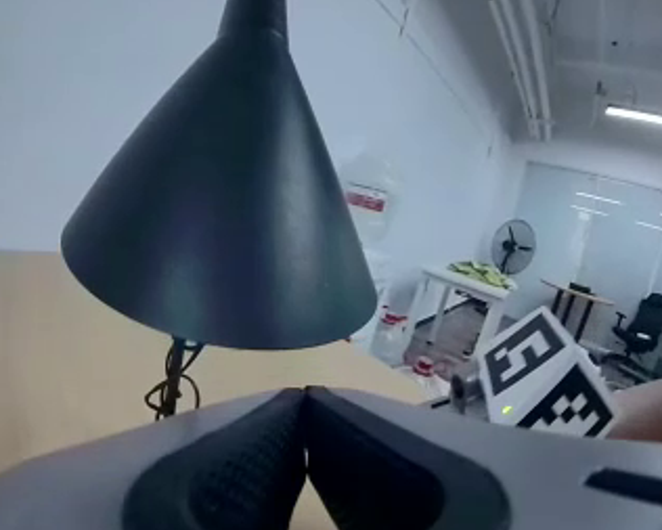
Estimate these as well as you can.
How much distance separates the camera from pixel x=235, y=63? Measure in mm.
122 millimeters.

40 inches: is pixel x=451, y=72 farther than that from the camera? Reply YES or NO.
YES.

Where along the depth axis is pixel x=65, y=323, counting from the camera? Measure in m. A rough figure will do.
0.45 meters.

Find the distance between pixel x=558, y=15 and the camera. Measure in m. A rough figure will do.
2.62 meters.

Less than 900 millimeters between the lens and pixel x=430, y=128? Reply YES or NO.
NO.

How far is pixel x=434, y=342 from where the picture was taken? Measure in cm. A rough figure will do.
299 centimeters.

